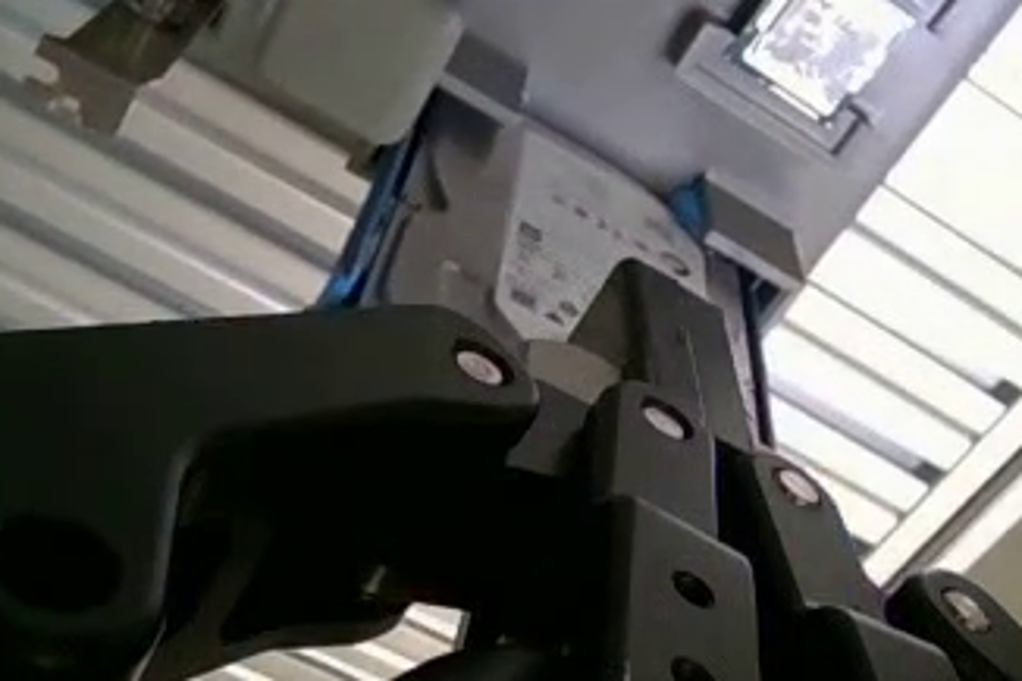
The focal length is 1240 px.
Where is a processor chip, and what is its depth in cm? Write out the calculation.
Position in the image: (826, 32)
Endpoints: (770, 0), (874, 75)
Apparent size = sqrt((874 - 770)**2 + (75 - 0)**2) = 128 px
True size ~ 3.5 cm
Distance = focal length * true size / apparent size = 1240 * 3.5 / 128 = 33.9 cm
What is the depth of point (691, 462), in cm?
11.5
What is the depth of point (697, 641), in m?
0.086
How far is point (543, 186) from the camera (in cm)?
32.4
